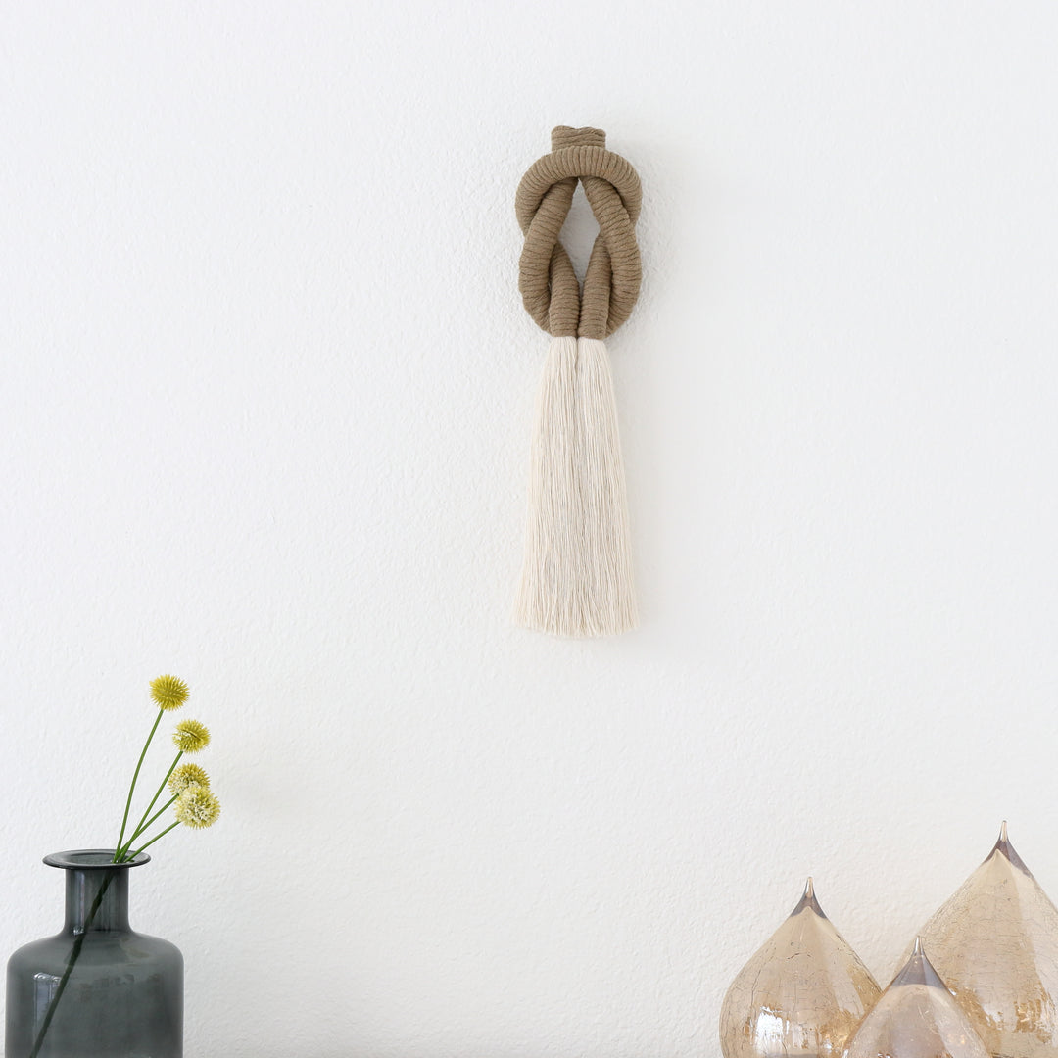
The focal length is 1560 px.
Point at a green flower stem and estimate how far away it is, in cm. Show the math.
Location: (133, 786)
Edges: (114, 861), (159, 709)
Size in pixels = √((159 − 114)² + (861 − 709)²) = 159 px
True size ≈ 11.2 cm
Depth = focal length × true size ÷ size in pixels = 1560 × 11.2 ÷ 159 = 109.9 cm
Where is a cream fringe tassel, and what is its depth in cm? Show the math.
Location: (578, 503)
Edges: (576, 340), (578, 634)
Size in pixels = √((578 − 576)² + (634 − 340)²) = 294 px
True size ≈ 21.9 cm
Depth = focal length × true size ÷ size in pixels = 1560 × 21.9 ÷ 294 = 116.2 cm
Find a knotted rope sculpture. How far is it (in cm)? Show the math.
Location: (579, 393)
Edges: (574, 634), (579, 130)
Size in pixels = √((579 − 574)² + (634 − 130)²) = 504 px
True size ≈ 37.6 cm
Depth = focal length × true size ÷ size in pixels = 1560 × 37.6 ÷ 504 = 116.4 cm
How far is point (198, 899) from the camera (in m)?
1.18
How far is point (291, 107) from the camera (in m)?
1.20
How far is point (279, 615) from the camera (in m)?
1.19
